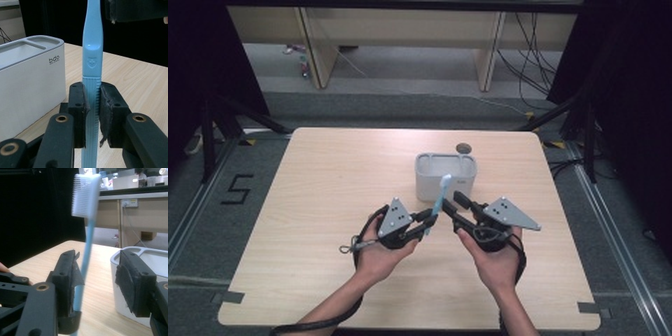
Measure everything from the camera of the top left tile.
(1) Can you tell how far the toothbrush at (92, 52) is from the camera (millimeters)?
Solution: 78
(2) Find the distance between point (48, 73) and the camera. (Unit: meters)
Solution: 0.227
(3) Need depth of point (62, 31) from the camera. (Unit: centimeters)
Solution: 126.2
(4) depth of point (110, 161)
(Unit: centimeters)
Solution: 19.5
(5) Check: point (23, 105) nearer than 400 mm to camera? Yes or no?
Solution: yes
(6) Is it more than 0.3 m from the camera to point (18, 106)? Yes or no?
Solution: no
